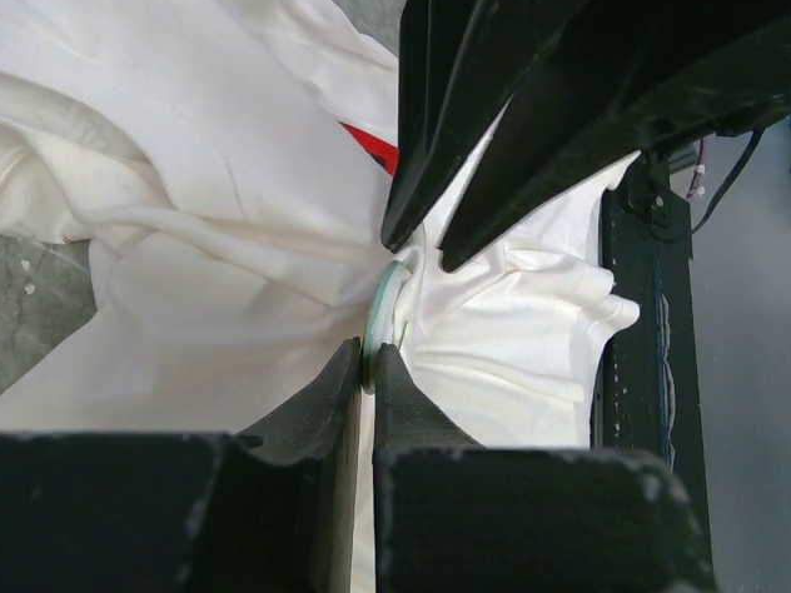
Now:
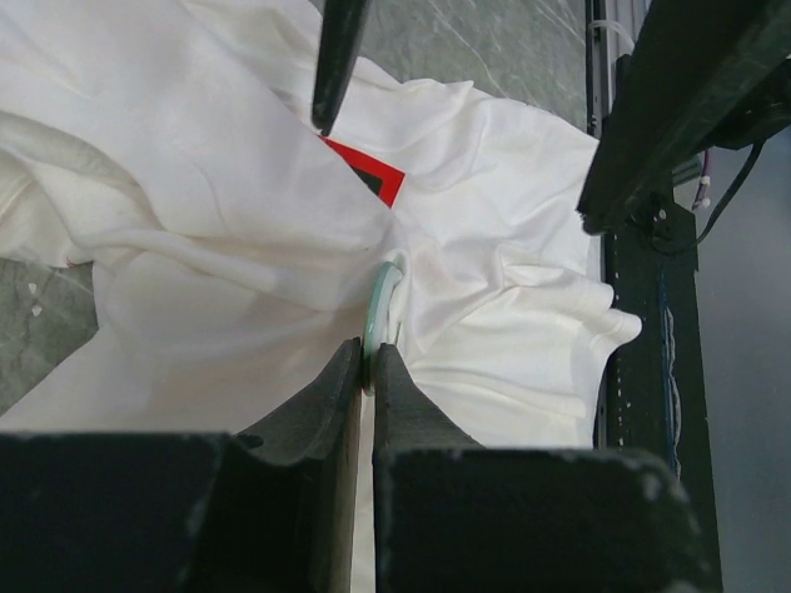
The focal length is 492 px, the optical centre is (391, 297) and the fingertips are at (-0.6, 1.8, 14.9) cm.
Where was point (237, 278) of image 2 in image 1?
[248, 263]
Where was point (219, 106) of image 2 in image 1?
[230, 77]
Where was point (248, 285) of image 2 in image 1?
[258, 271]
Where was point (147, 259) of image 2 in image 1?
[158, 240]
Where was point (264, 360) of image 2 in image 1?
[269, 350]
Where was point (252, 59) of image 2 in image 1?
[257, 32]
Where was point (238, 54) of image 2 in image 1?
[243, 25]
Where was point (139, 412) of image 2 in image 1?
[141, 400]
